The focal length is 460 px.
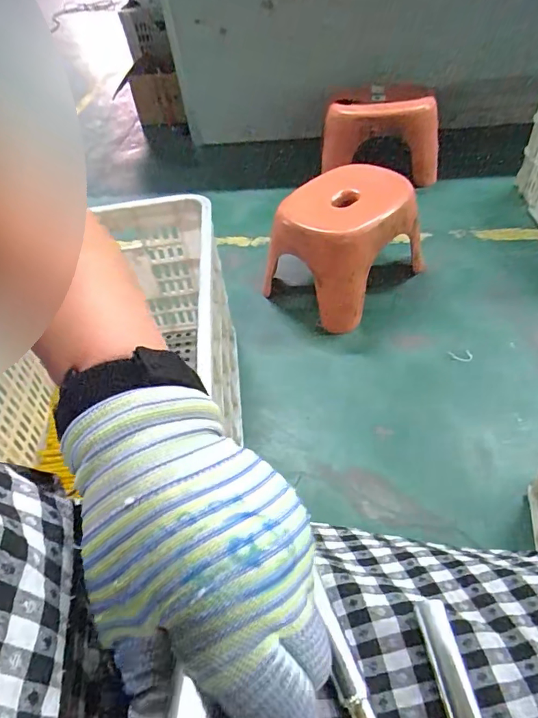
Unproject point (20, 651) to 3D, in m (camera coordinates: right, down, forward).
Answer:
(-0.074, 0.087, 0.139)

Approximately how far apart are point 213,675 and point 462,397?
71.2cm

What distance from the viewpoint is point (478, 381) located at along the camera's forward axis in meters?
0.776

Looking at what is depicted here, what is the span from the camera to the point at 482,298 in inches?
35.67

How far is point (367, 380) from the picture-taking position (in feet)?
2.655

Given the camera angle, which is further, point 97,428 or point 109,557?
point 97,428

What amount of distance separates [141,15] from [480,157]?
122.0 cm

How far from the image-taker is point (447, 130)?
134.7cm

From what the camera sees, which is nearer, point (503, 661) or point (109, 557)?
point (109, 557)

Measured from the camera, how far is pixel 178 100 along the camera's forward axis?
4.848 ft

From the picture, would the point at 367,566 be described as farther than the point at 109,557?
Yes

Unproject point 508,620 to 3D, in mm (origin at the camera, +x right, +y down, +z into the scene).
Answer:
(121, 132, 234)

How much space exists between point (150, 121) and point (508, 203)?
1.194m

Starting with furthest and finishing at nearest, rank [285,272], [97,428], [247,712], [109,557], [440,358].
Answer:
1. [285,272]
2. [440,358]
3. [97,428]
4. [109,557]
5. [247,712]

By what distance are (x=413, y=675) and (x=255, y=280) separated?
2.882 feet

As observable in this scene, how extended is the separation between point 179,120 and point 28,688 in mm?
1668

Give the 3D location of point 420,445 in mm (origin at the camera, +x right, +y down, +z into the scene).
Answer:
(236, 135, 723)

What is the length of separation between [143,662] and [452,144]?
1572 millimetres

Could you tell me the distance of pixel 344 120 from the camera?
1.111m

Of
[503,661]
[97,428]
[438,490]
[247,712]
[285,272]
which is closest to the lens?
[247,712]

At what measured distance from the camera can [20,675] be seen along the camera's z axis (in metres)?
0.137

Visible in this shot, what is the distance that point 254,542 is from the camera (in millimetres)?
157

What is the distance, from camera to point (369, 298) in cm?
92.6
